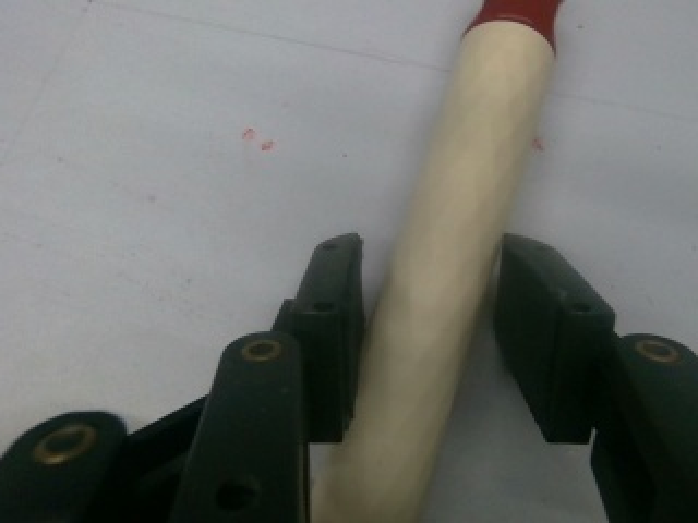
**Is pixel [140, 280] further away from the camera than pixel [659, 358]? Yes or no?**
Yes.

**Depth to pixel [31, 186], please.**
Pixel [31, 186] has a depth from the camera of 5.1 in.

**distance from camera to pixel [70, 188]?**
The camera sees pixel [70, 188] at a depth of 5.1 in.

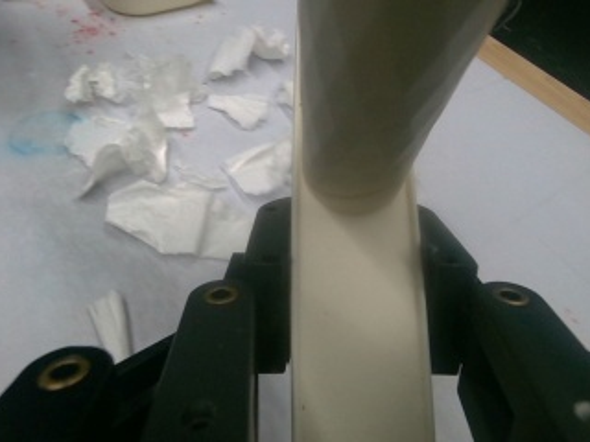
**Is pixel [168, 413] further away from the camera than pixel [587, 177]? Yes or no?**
No.

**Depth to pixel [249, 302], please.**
Pixel [249, 302] has a depth from the camera of 2.8 in.

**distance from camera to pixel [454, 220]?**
The camera sees pixel [454, 220] at a depth of 10.5 in.

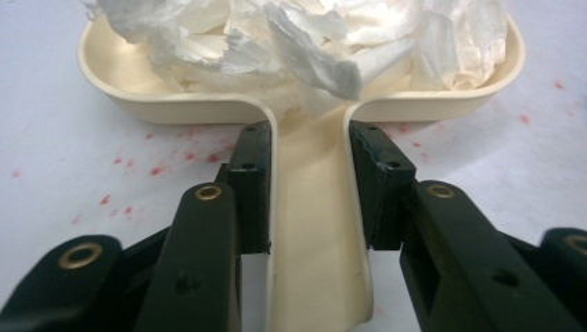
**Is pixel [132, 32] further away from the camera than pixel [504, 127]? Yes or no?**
No.

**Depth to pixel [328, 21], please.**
Pixel [328, 21] has a depth from the camera of 4.0 in.

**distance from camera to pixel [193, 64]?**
The camera sees pixel [193, 64] at a depth of 4.1 in.

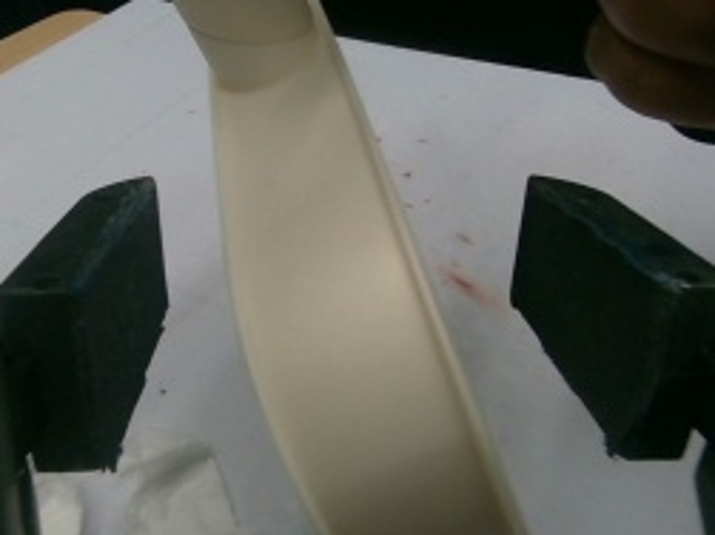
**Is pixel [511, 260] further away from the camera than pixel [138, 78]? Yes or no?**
No.

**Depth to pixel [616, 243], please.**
Pixel [616, 243] has a depth from the camera of 3.5 in.

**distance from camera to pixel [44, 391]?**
The camera sees pixel [44, 391] at a depth of 3.0 in.

